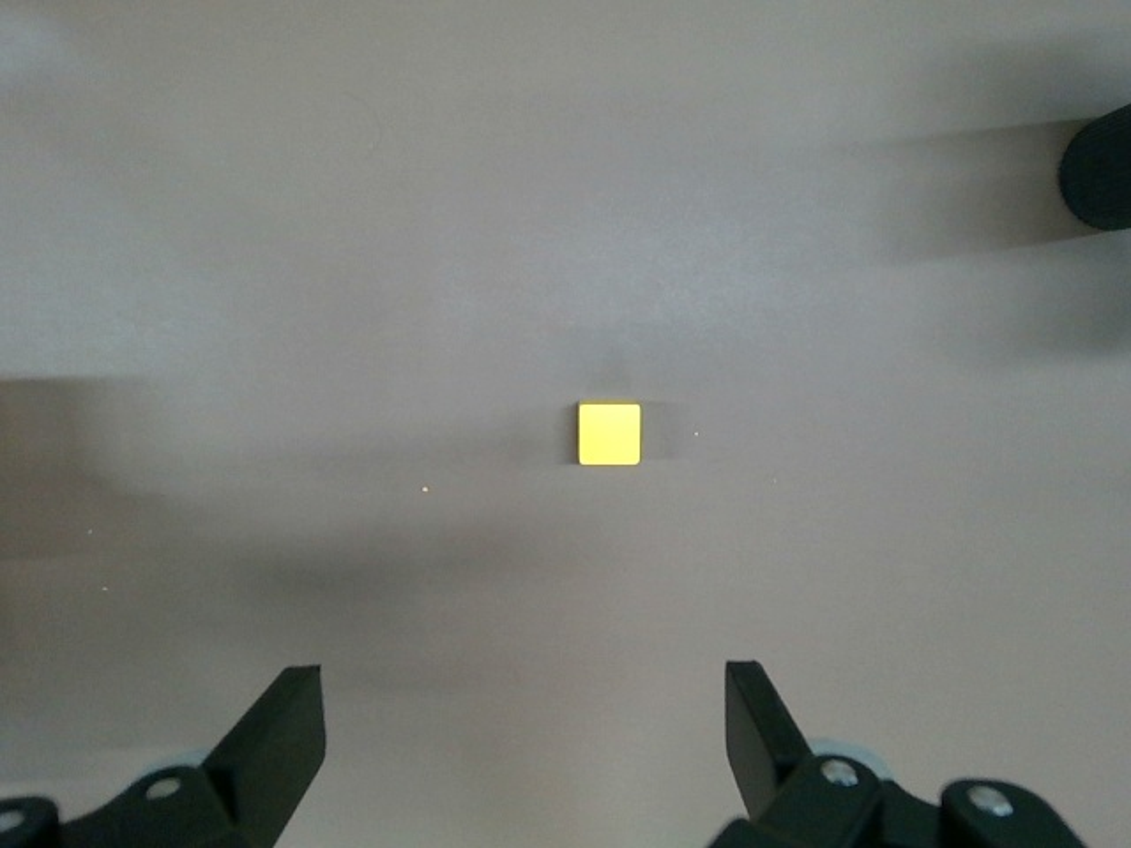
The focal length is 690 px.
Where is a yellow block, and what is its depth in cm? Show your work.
Pixel: (607, 423)
Opposite edges: (609, 401), (609, 465)
Apparent size = 465 - 401 = 64 px
True size: about 5.3 cm
Distance = focal length * true size / apparent size = 690 * 5.3 / 64 = 57.1 cm
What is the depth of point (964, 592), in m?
0.619
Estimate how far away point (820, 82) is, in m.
0.563
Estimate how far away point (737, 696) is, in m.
0.137
